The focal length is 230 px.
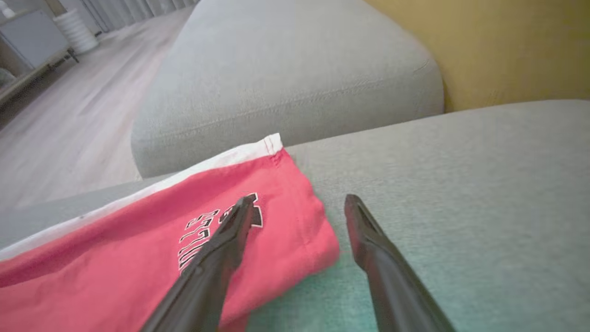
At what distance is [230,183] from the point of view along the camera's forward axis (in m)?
0.19

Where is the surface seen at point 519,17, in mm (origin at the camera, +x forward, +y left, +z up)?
(251, -267, 199)

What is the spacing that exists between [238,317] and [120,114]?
58.21 inches

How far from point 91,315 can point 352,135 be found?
0.24 metres

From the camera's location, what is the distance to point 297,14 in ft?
1.60

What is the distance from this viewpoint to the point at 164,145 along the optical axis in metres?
0.36

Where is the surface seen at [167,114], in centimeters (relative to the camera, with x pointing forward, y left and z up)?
(36.6, 20.8, 11.4)

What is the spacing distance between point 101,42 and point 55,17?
45.9 cm

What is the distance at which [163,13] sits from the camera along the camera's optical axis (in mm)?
2674

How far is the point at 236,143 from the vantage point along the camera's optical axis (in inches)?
14.28

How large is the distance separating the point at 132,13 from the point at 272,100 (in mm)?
3578

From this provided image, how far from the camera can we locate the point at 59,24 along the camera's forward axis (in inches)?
78.56

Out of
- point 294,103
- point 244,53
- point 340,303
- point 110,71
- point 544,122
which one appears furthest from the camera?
point 110,71

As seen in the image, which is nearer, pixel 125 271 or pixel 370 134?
pixel 125 271

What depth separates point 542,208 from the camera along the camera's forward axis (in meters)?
0.14

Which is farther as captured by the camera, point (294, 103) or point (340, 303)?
point (294, 103)

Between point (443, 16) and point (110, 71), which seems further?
point (110, 71)

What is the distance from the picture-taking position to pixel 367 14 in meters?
0.46

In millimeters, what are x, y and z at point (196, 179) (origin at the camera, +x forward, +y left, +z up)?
(177, 77, 4)

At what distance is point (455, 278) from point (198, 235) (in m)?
0.15

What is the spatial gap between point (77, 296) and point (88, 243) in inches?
1.57

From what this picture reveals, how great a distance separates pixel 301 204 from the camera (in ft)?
0.48

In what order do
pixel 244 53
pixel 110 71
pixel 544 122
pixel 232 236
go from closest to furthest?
pixel 232 236
pixel 544 122
pixel 244 53
pixel 110 71
